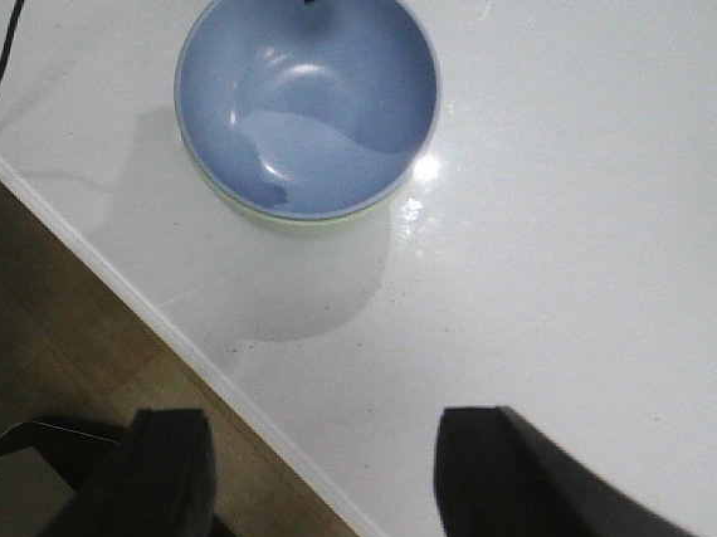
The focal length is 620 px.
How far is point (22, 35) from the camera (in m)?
0.416
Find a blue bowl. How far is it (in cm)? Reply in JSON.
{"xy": [307, 101], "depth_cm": 37.4}
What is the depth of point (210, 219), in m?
0.373
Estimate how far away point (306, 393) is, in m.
0.340
